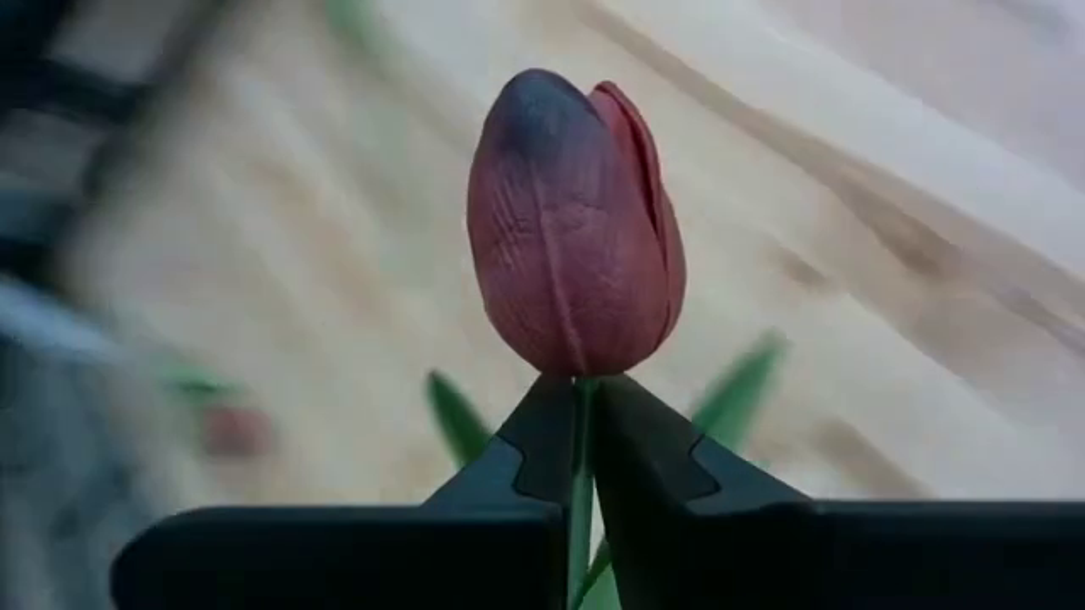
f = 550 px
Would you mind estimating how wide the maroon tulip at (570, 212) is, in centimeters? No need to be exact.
Around 4 centimeters
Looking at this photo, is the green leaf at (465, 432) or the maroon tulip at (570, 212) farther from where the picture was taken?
The green leaf
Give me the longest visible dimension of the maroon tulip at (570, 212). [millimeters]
Around 52 millimeters
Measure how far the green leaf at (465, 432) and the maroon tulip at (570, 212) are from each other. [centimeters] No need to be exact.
Around 26 centimeters
